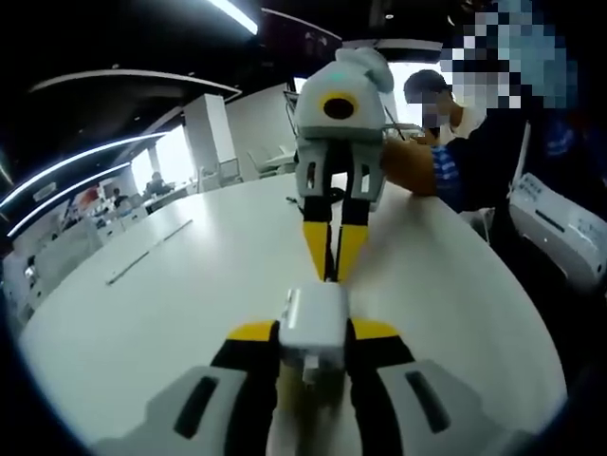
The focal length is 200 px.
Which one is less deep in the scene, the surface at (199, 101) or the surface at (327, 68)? surface at (327, 68)
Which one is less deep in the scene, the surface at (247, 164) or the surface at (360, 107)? surface at (360, 107)
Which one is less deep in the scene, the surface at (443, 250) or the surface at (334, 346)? surface at (334, 346)
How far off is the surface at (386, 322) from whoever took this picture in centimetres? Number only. 12.1
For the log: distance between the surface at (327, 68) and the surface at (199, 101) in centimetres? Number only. 476.3
